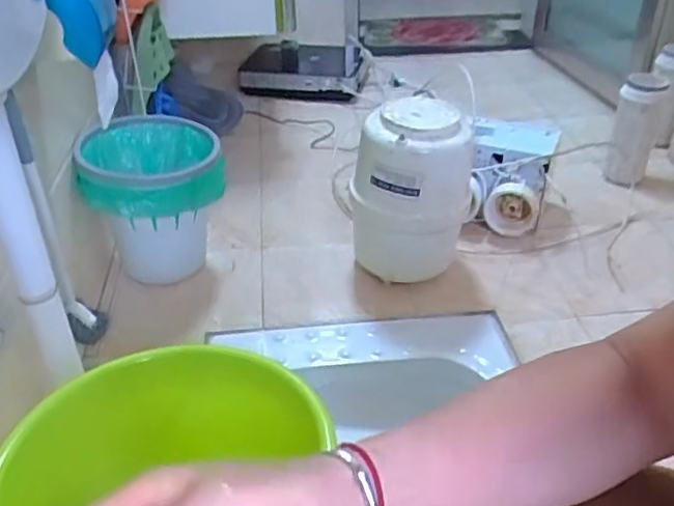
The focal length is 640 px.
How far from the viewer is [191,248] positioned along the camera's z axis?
1.266 metres

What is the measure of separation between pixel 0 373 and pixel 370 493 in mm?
716

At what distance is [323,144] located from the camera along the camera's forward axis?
1752 mm

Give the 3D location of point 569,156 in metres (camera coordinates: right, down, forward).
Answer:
(0.532, -0.222, 1.463)

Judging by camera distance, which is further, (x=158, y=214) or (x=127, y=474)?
(x=158, y=214)

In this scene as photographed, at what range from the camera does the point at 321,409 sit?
2.153ft

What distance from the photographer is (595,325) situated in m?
1.259

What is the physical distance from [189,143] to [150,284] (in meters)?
0.292

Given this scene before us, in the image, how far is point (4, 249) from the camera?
774 mm

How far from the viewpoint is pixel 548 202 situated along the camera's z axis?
58.03 inches

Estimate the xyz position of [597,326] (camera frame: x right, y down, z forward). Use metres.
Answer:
(0.514, 0.144, 1.261)

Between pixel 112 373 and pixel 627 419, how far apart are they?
48.9 cm

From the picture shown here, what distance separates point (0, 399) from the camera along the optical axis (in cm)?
83.2

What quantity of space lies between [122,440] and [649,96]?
144.1 cm

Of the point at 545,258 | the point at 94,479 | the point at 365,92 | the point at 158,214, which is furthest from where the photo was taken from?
the point at 365,92

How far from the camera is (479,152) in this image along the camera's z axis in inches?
55.10

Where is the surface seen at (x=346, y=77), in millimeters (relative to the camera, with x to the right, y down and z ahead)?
(32, -566, 2061)

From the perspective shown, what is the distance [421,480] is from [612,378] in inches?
5.22

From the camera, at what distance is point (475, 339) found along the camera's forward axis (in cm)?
118.0

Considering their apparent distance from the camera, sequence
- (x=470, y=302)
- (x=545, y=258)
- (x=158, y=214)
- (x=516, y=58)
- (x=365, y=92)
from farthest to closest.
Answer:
(x=516, y=58) → (x=365, y=92) → (x=545, y=258) → (x=470, y=302) → (x=158, y=214)

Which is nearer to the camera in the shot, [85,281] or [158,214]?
[158,214]

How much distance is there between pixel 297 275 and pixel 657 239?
0.826m

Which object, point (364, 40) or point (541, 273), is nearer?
point (541, 273)
